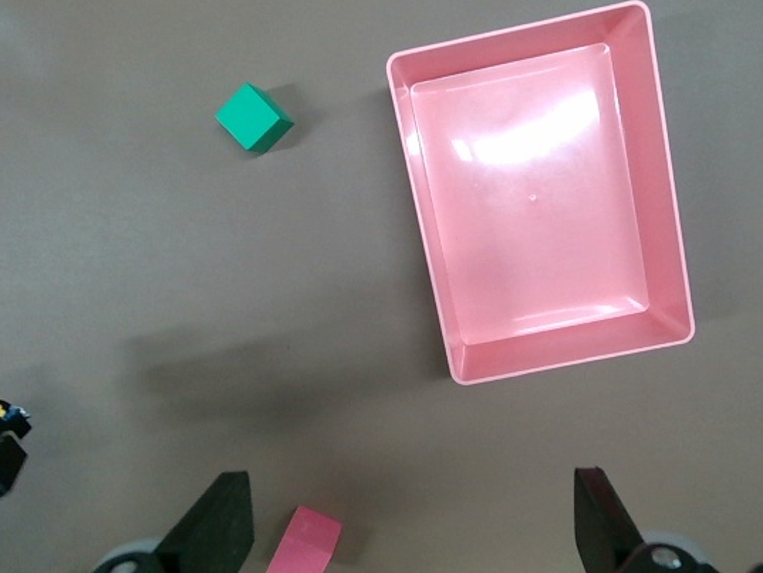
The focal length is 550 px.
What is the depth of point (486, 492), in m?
0.675
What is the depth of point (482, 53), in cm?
54.3
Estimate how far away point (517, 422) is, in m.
0.659
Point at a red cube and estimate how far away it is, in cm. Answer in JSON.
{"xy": [303, 549], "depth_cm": 63.0}
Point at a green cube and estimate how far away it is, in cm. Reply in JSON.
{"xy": [252, 117], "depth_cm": 55.9}
